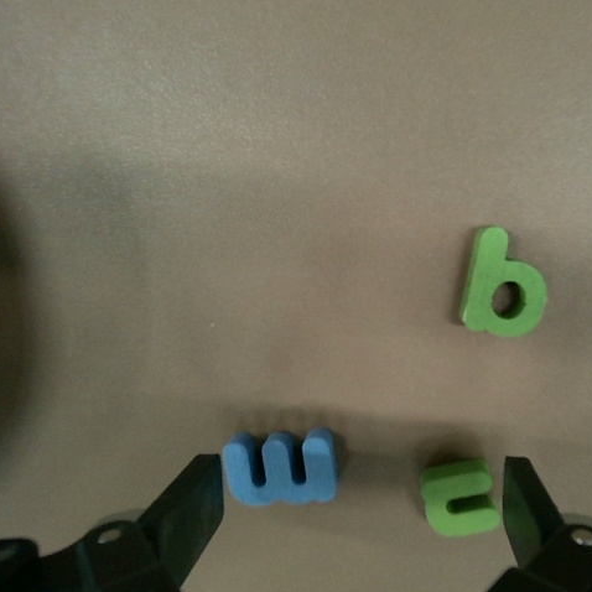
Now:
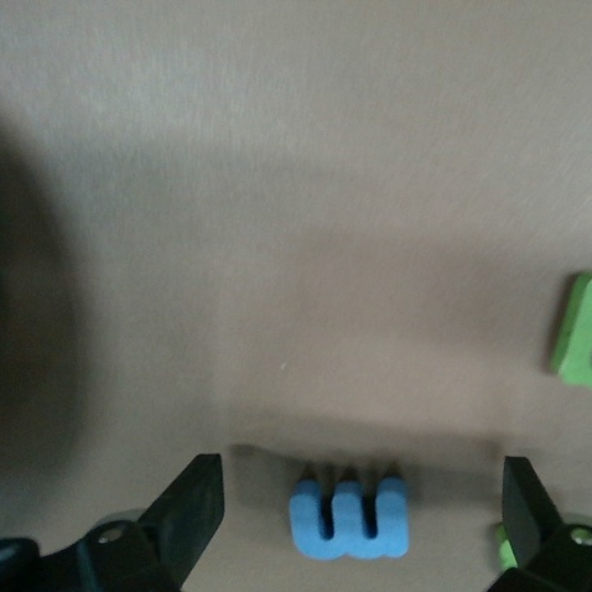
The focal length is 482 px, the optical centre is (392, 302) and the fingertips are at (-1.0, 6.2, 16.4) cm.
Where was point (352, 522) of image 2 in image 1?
[282, 468]
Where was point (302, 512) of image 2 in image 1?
[235, 460]
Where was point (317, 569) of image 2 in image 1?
[252, 515]
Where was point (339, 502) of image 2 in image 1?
[269, 450]
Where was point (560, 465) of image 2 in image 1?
[475, 410]
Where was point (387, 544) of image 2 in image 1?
[315, 489]
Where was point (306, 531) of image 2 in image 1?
[240, 479]
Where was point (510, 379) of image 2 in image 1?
[422, 329]
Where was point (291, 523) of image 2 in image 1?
[225, 471]
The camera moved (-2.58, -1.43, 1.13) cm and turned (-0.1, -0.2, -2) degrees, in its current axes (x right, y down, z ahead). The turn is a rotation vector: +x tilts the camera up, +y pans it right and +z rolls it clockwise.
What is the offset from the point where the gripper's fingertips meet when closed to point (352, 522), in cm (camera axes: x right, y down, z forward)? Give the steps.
In image 1: (282, 468)
Lens distortion: small
Without the rotation = (282, 468) rotated by (0.1, 0.2, 2) degrees = (278, 463)
Shift in x = 278 - 352 = -74 px
Pixels from centre = 278 - 392 = -114 px
Depth = (focal length · move right - pixels from centre · move ahead) / shift = (482 · (-2.58) - (-114) · 1.13) / (-74) = (-1243.56 - (-128.82)) / (-74) = -1114.74 / (-74) = 15.1 cm
Right of the camera = (x - centre x) · depth / focal length = (352 - 392) · 15.1 / 482 = -1.3 cm
Down from the camera = (y - centre y) · depth / focal length = (522 - 302) · 15.1 / 482 = 6.9 cm
Offset = (right, down, depth) - fingertips = (-1.3, 6.9, 15.1) - (-1.0, 6.2, 16.4) = (-0.3, 0.7, -1.3) cm
Would the fingertips close on that exact spot? yes
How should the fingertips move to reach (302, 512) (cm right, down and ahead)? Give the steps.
In image 1: (235, 460)
Lens distortion: small
Without the rotation = (235, 460) rotated by (0.1, 0.2, 2) degrees = (232, 453)
Shift in x = 232 - 302 = -70 px
Pixels from centre = 232 - 392 = -160 px
Depth = (focal length · move right - pixels from centre · move ahead) / shift = (482 · (-2.58) - (-160) · 1.13) / (-70) = (-1243.56 - (-180.8)) / (-70) = -1062.76 / (-70) = 15.2 cm
Right of the camera = (x - centre x) · depth / focal length = (302 - 392) · 15.2 / 482 = -2.8 cm
Down from the camera = (y - centre y) · depth / focal length = (512 - 302) · 15.2 / 482 = 6.6 cm
Offset = (right, down, depth) - fingertips = (-2.8, 6.6, 15.2) - (-1.0, 6.2, 16.4) = (-1.8, 0.4, -1.2) cm
Would the fingertips close on that exact spot? yes
